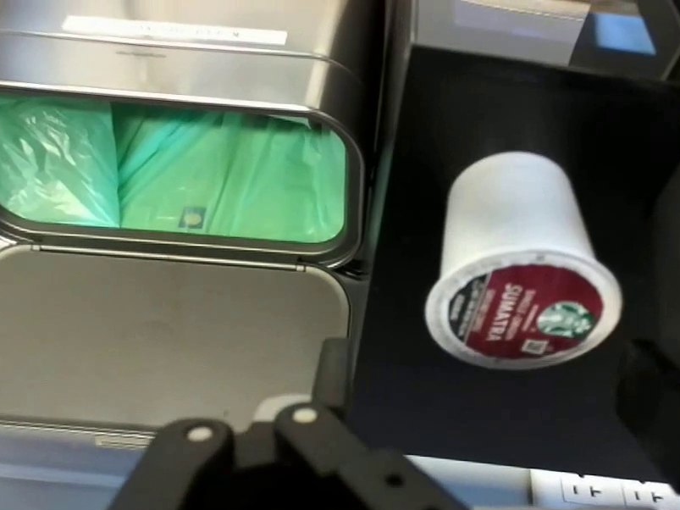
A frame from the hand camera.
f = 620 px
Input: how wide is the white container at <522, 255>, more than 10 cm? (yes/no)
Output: no
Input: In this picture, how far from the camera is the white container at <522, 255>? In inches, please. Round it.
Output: 6 in
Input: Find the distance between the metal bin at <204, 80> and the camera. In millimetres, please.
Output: 312 mm
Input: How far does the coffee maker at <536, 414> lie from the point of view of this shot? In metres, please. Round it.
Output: 0.28 m
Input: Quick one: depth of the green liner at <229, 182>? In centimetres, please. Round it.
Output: 42 cm
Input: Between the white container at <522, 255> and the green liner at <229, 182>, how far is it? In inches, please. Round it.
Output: 12 in
